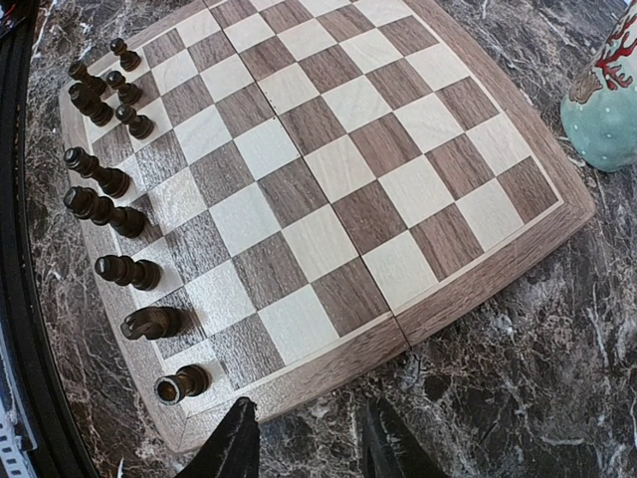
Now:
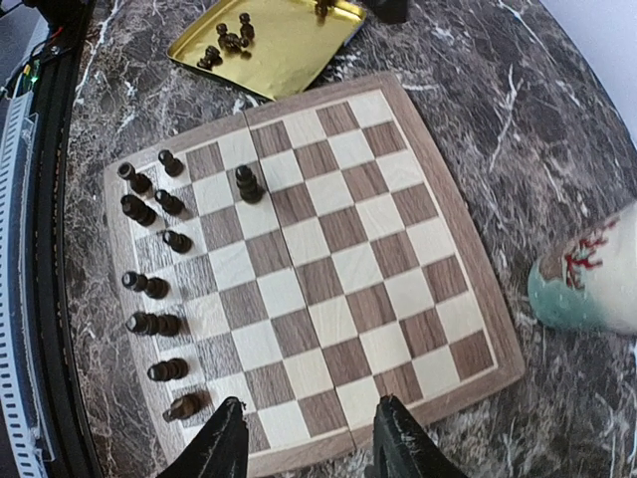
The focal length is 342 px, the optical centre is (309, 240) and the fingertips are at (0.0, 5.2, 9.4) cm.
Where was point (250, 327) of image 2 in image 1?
[232, 197]
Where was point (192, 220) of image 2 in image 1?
[153, 102]
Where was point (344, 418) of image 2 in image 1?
[383, 299]
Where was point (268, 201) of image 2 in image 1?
[237, 61]
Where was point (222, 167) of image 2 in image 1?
[182, 46]
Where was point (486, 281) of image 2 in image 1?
[516, 102]
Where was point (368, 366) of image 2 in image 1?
[400, 217]
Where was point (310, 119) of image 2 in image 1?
out of view
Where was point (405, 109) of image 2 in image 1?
out of view
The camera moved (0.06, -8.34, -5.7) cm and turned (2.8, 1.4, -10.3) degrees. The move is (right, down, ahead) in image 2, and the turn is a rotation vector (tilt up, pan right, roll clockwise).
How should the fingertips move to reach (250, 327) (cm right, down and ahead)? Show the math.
In image 1: (232, 197)
Lens distortion: small
Corrected for the turn = (232, 197) rotated by (-2.8, -1.4, 10.3) degrees = (231, 200)
Parallax in y = 200 - 327 = -127 px
Pixels from centre = 200 - 240 = -40 px
Depth = (focal length · move down - pixels from centre · move ahead) / parallax = (342 · (-8.34) - (-40) · (-5.7)) / (-127) = (-2852.28 - 228) / (-127) = -3080.28 / (-127) = 24.3 cm
Right of the camera ≈ -4.3 cm
Down from the camera ≈ 6.4 cm
Offset = (right, down, depth) - fingertips = (-4.3, 6.4, 24.3) - (0.0, 5.2, 9.4) = (-4.3, 1.2, 14.9) cm
Would closing now pinch that exact spot? no
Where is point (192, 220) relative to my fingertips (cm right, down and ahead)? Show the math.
In image 1: (153, 102)
Lens distortion: too large to triangulate
Estimated depth ≈ 25.7 cm
Right of the camera ≈ -9.2 cm
Down from the camera ≈ -1.5 cm
Offset = (right, down, depth) - fingertips = (-9.2, -1.5, 25.7) - (0.0, 5.2, 9.4) = (-9.2, -6.7, 16.3) cm
Would closing now pinch that exact spot? no
